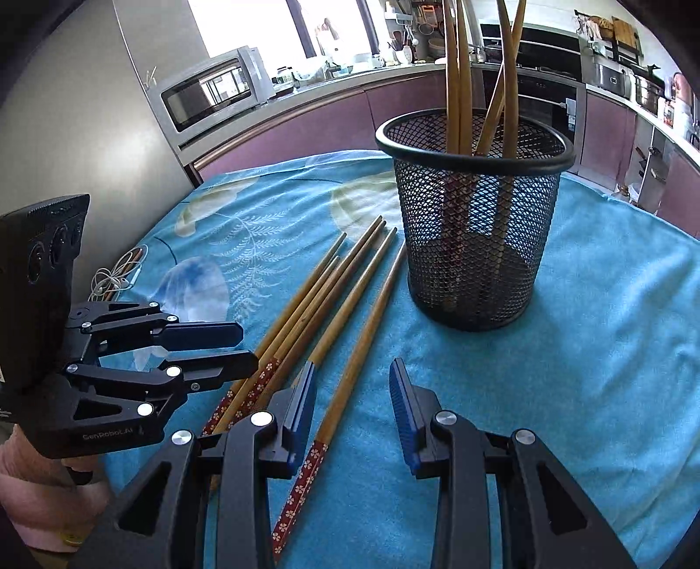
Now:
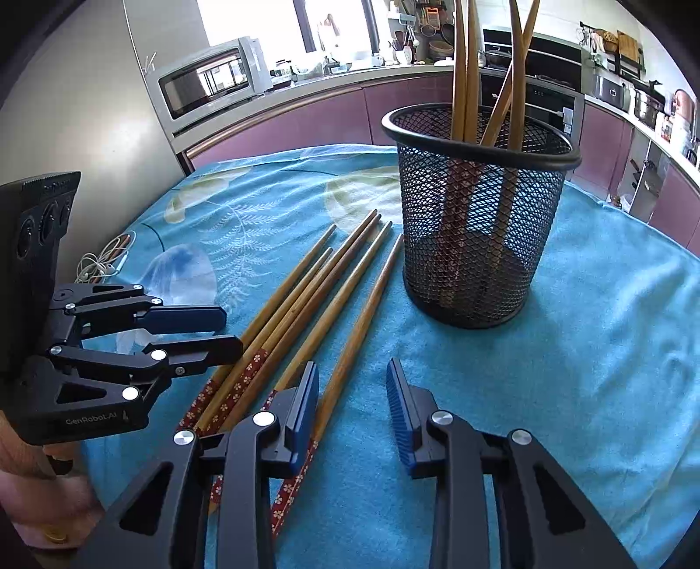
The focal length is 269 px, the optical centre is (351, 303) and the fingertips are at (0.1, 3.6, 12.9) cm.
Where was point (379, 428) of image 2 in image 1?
[385, 431]
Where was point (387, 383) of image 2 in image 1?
[391, 385]
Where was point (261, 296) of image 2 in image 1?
[272, 306]
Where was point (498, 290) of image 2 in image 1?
[499, 294]
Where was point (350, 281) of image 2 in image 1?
[357, 288]
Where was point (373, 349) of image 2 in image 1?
[380, 355]
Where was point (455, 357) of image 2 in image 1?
[459, 360]
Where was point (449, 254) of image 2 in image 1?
[449, 260]
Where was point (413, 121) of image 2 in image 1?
[408, 129]
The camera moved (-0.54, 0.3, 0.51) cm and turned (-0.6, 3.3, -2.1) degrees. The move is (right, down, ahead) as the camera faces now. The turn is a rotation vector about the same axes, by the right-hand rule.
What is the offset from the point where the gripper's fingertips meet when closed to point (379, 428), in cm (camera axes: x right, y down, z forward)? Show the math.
Same point in image 1: (385, 431)
Lens distortion: small
With the camera's turn undone = (385, 431) rotated by (0.6, -3.3, 2.1) degrees = (365, 428)
Disparity in x = 365 − 379 = -14 px
Pixels from centre = 365 − 351 = 14 px
Depth = (focal length × move right − pixels from centre × move ahead) / disparity = (269 × (-0.54) − 14 × 0.51) / (-14) = (-145.26 − 7.14) / (-14) = -152.4 / (-14) = 10.9 cm
Right of the camera ≈ 1.2 cm
Down from the camera ≈ 5.5 cm
From the fingertips = (right, down, depth) − fingertips = (1.2, 5.5, 10.9) − (0.1, 3.6, 12.9) = (1.1, 1.9, -2.0) cm
Between the fingers? maybe
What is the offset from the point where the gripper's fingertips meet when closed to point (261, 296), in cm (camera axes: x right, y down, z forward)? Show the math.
Same point in image 1: (272, 306)
Lens distortion: small
With the camera's turn undone = (272, 306) rotated by (0.6, -3.3, 2.1) degrees = (255, 300)
Disparity in x = 255 − 261 = -6 px, too small to triangulate
Depth by eye ≈ 18.1 cm
Right of the camera ≈ -6.3 cm
Down from the camera ≈ -0.5 cm
From the fingertips = (right, down, depth) − fingertips = (-6.3, -0.5, 18.1) − (0.1, 3.6, 12.9) = (-6.4, -4.1, 5.2) cm
Between the fingers? no
